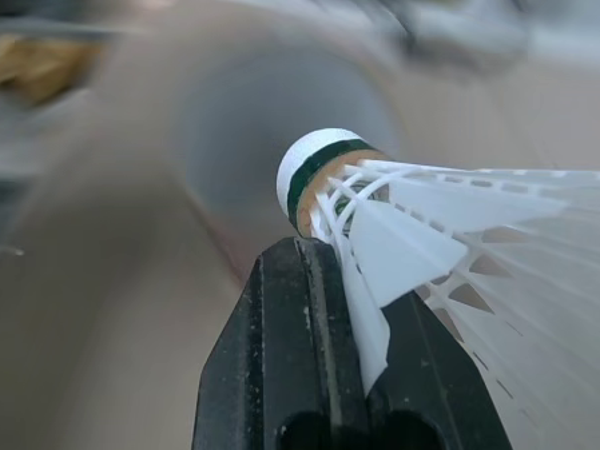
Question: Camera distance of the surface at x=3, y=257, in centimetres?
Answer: 24.8

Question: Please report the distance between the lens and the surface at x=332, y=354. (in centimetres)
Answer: 6.3

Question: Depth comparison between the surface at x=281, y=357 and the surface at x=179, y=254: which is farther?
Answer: surface at x=179, y=254

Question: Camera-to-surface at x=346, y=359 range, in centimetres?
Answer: 6.3

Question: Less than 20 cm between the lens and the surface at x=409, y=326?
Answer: Yes.

